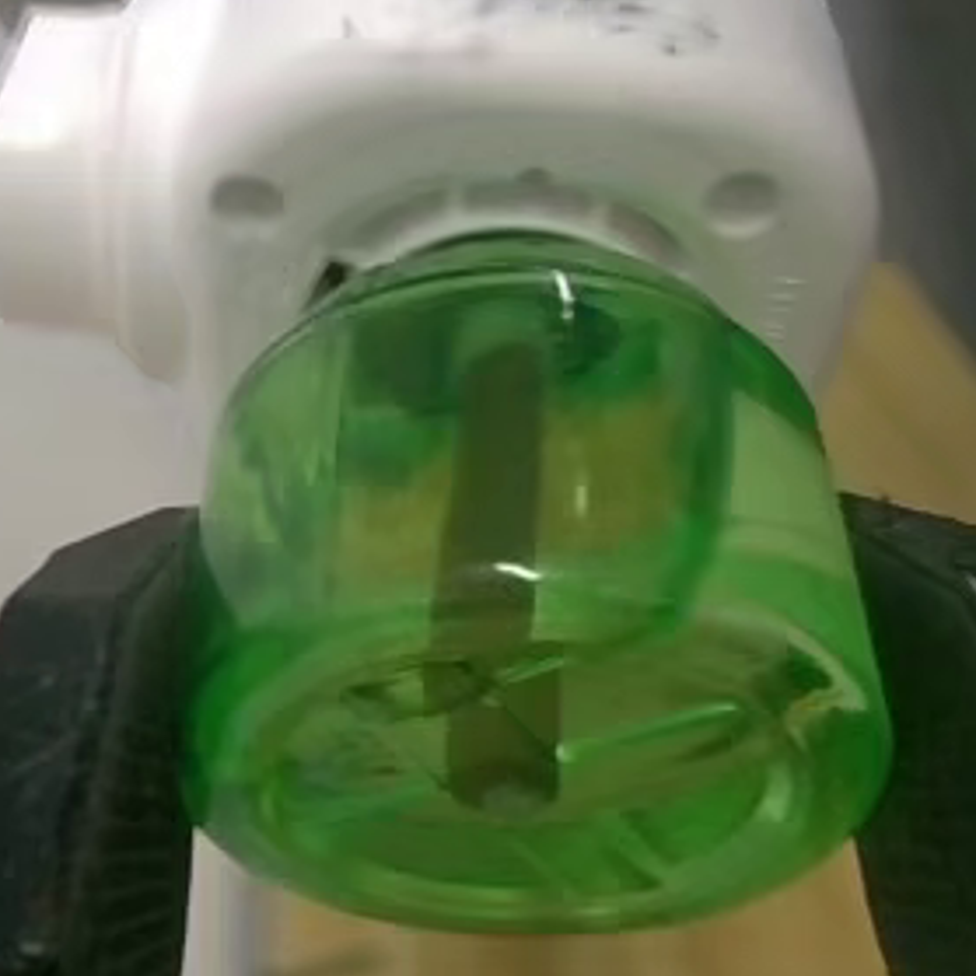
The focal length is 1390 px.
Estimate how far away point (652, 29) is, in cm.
9.2
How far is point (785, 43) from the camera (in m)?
0.095
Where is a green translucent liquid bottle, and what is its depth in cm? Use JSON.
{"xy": [540, 676], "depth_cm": 7.5}
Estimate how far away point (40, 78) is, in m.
0.109
